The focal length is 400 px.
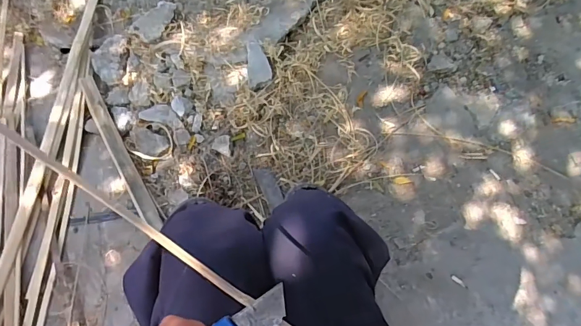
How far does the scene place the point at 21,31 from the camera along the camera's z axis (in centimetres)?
130.1

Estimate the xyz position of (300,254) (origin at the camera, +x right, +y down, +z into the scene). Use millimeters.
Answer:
(10, 92, 405)

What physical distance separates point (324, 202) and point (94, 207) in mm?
771

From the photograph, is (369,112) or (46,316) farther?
(369,112)

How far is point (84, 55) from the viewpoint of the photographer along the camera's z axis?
46.37 inches

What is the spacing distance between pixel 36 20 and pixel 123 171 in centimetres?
66.5

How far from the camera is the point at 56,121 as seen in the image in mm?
1079

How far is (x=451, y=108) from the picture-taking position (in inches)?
46.38

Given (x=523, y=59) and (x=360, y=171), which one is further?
(x=523, y=59)

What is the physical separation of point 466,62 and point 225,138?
2.643 feet

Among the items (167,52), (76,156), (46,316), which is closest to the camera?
(46,316)

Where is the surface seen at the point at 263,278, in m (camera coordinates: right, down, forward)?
(-0.028, 0.118, 0.410)

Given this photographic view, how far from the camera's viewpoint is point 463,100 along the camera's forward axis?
1.191 meters

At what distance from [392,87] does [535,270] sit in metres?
0.607

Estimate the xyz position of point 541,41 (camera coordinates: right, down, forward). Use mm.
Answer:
(849, -410, 1351)

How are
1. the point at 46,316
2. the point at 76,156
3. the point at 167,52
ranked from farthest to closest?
1. the point at 167,52
2. the point at 76,156
3. the point at 46,316

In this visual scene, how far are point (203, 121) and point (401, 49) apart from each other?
0.647 m

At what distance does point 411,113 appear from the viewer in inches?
45.51

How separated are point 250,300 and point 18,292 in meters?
0.907

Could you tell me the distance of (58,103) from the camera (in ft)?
3.580

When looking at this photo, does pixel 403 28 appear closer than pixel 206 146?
No

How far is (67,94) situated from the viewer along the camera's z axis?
3.622 ft

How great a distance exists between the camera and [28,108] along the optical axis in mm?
1163
